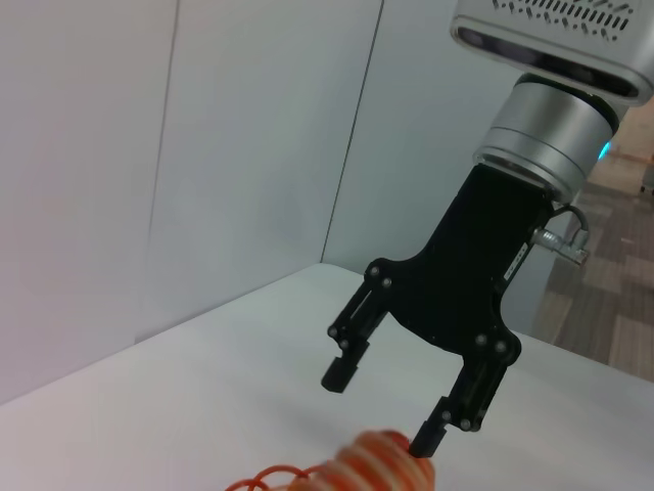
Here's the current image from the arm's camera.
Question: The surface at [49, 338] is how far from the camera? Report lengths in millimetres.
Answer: That's 485 mm.

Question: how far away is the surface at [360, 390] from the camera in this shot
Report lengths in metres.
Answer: Roughly 0.593 m from the viewpoint.

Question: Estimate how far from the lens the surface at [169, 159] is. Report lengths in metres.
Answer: The camera is 0.539 m from the surface at [169, 159].

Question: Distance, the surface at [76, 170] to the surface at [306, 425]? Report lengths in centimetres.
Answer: I get 27.2 cm.

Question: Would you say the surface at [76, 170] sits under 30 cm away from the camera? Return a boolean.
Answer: False

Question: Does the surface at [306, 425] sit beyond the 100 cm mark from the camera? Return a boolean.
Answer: False

